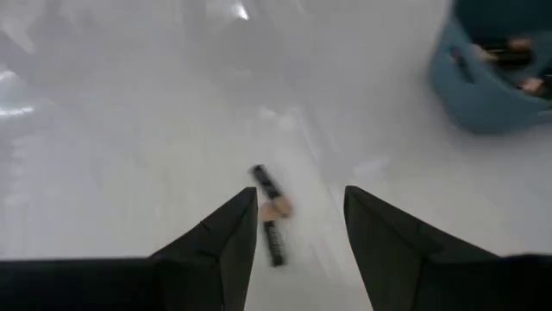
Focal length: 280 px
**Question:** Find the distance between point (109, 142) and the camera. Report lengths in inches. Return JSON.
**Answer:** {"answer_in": 9.5}

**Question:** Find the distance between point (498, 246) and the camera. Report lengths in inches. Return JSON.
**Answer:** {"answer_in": 7.6}

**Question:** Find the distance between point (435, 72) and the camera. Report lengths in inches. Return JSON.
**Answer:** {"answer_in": 8.7}

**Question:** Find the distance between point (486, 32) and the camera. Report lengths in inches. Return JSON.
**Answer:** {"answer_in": 9.8}

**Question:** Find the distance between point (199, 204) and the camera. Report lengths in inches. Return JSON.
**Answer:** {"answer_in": 8.5}

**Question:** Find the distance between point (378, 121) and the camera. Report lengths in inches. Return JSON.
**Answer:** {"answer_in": 9.4}

